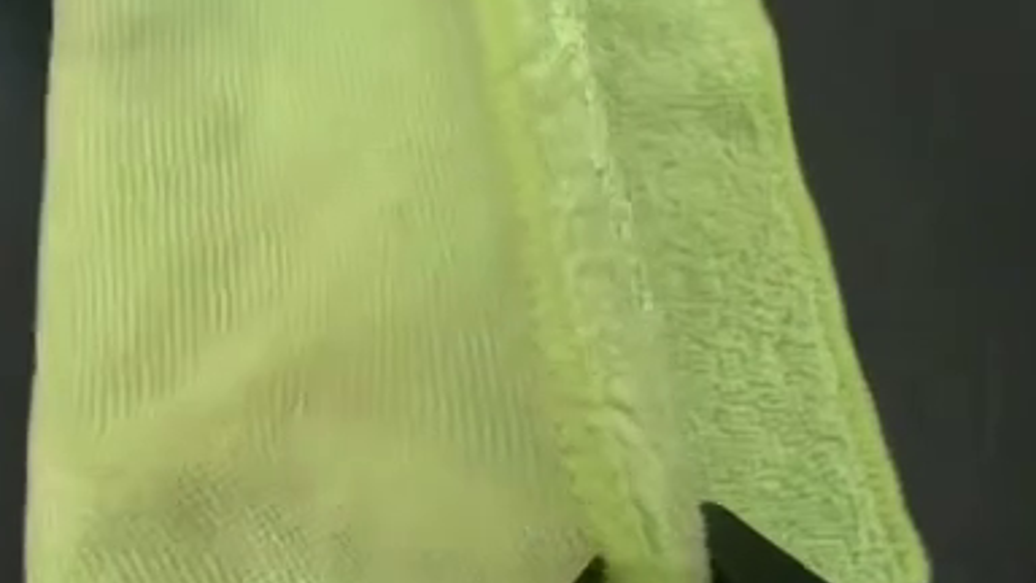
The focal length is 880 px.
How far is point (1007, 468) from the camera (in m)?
0.156
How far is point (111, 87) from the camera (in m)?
0.174
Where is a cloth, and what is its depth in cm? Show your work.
Position in the image: (441, 327)
Opposite edges: (41, 311), (840, 311)
Span in the image = 840 − 41 = 799 px
Actual span ≈ 14.5 cm
Depth = focal length × actual span / span in the image = 880 × 14.5 / 799 = 16.0 cm
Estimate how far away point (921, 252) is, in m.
0.171
